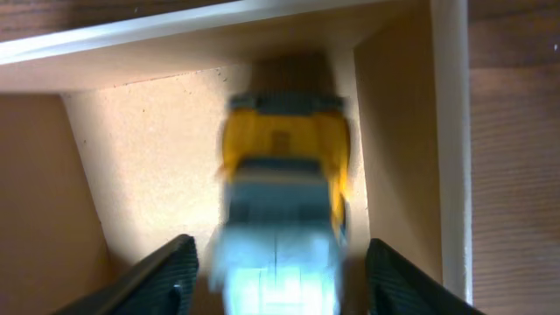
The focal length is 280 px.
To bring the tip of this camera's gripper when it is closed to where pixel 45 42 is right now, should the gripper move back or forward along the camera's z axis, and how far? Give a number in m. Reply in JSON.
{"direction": "back", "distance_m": 0.019}

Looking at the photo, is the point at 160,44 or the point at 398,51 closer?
the point at 160,44

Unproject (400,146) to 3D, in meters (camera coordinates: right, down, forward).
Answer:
(0.054, -0.004, 0.125)

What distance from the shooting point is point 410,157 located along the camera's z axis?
117 millimetres

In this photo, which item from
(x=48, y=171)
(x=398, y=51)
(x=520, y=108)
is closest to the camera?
(x=398, y=51)

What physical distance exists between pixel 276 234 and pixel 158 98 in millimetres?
130

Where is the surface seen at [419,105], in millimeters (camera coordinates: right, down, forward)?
(52, -18, 103)

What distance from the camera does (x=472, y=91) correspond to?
0.172m

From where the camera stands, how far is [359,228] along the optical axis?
0.190m

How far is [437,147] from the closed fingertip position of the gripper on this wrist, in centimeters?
6.6

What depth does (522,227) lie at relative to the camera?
0.190 m

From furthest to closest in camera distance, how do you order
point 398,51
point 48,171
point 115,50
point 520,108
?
point 520,108
point 48,171
point 398,51
point 115,50

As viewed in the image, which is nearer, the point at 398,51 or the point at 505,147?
the point at 398,51

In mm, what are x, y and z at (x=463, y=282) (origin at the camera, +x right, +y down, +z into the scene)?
(60, 41, 91)

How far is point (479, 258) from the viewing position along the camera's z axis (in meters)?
0.195

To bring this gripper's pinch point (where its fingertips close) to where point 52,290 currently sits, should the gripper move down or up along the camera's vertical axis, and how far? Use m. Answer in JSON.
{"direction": "down", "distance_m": 0.034}

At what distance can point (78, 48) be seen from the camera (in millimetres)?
78

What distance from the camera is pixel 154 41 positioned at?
84 mm

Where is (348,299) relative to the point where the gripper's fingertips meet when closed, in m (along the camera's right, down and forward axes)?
(0.051, 0.068, 0.107)

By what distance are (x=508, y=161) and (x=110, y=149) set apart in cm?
25.7

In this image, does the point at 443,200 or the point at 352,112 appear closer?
the point at 443,200

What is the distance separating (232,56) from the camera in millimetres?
138

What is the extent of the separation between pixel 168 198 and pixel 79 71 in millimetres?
100

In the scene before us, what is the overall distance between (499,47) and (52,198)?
0.269 m

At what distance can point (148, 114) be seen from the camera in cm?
17.7

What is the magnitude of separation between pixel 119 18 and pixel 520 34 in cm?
23.6

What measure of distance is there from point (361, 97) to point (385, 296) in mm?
116
